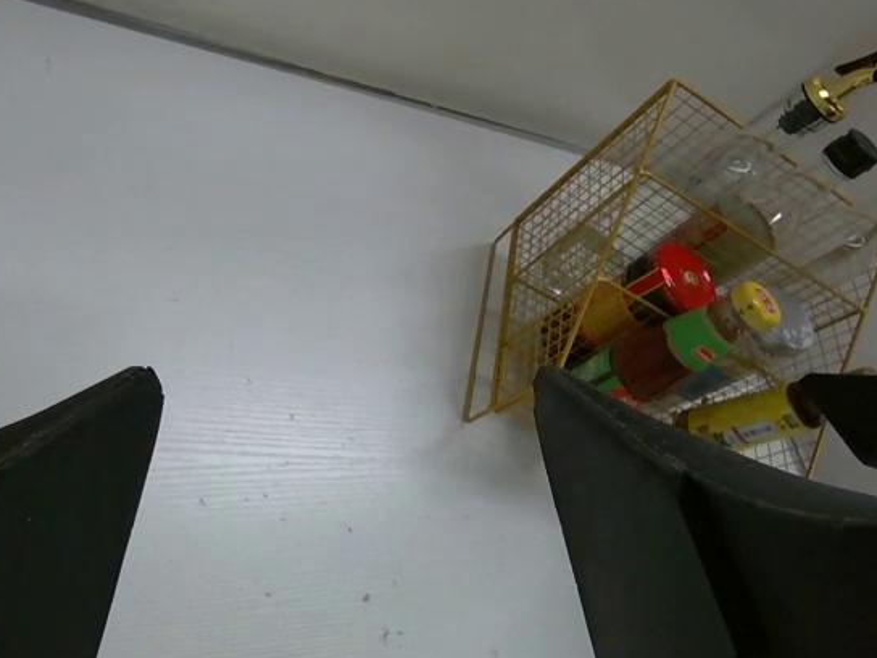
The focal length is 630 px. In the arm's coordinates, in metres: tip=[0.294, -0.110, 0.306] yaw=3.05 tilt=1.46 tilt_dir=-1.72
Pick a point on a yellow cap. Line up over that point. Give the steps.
Yellow cap: pixel (755, 302)
Spot straight below the gripper: (146, 574)
Offset right in the picture ≈ 0.315 m
Offset up in the picture ≈ 0.149 m
Picture right, in the arm's axes = (cos(yaw), sin(yaw)) = (cos(3.05), sin(3.05)) = (-0.996, 0.091)
Picture up, in the arm's axes = (-sin(yaw), cos(yaw)) = (-0.091, -0.996)
Move = offset right × picture right + offset up × picture up = 0.315 × (-0.996, 0.091) + 0.149 × (-0.091, -0.996) = (-0.327, -0.120) m
Target = tip + move = (0.294, -0.110) + (-0.327, -0.120) = (-0.033, -0.230) m
Length of the move = √((-0.327)² + (-0.120)²) = 0.348 m
Lined up already (within 0.02 m)? 0.348 ≥ 0.02, so no
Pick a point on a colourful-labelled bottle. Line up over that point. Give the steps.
Colourful-labelled bottle: pixel (650, 358)
Spot straight below the gripper: (146, 574)
Offset right in the picture ≈ 0.302 m
Offset up in the picture ≈ 0.142 m
Picture right, in the arm's axes = (cos(yaw), sin(yaw)) = (cos(3.05), sin(3.05)) = (-0.996, 0.091)
Picture up, in the arm's axes = (-sin(yaw), cos(yaw)) = (-0.091, -0.996)
Move = offset right × picture right + offset up × picture up = 0.302 × (-0.996, 0.091) + 0.142 × (-0.091, -0.996) = (-0.314, -0.114) m
Target = tip + move = (0.294, -0.110) + (-0.314, -0.114) = (-0.020, -0.224) m
Length of the move = √((-0.314)² + (-0.114)²) = 0.334 m
Lined up already (within 0.02 m)? 0.334 ≥ 0.02, so no
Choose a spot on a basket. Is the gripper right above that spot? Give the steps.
Basket: pixel (565, 252)
Spot straight below the gripper: (146, 574)
Offset right in the picture ≈ 0.292 m
Offset up in the picture ≈ 0.268 m
Picture right, in the arm's axes = (cos(yaw), sin(yaw)) = (cos(3.05), sin(3.05)) = (-0.996, 0.091)
Picture up, in the arm's axes = (-sin(yaw), cos(yaw)) = (-0.091, -0.996)
Move = offset right × picture right + offset up × picture up = 0.292 × (-0.996, 0.091) + 0.268 × (-0.091, -0.996) = (-0.315, -0.240) m
Target = tip + move = (0.294, -0.110) + (-0.315, -0.240) = (-0.021, -0.350) m
Length of the move = √((-0.315)² + (-0.240)²) = 0.396 m
Lined up (within 0.02 m)? 0.396 ≥ 0.02, so no
